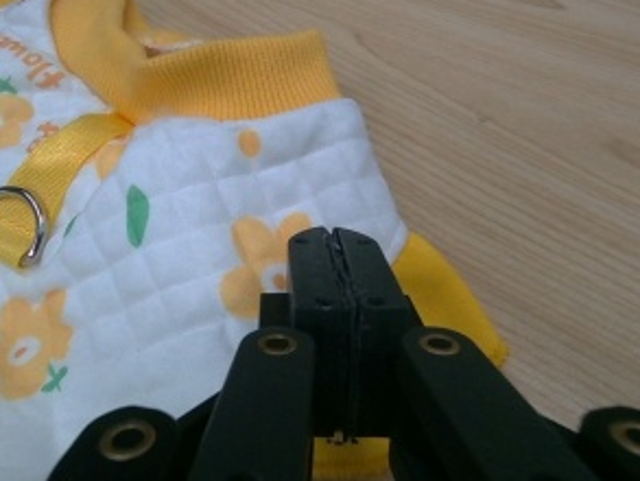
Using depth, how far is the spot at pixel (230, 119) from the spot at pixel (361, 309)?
My estimate is 7.5 cm.
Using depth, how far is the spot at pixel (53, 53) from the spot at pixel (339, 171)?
My estimate is 11.2 cm.
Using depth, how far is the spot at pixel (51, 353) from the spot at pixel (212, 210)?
My estimate is 5.0 cm.
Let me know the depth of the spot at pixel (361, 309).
It's 7.5 cm away.
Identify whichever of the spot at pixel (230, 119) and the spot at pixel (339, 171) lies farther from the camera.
That's the spot at pixel (230, 119).
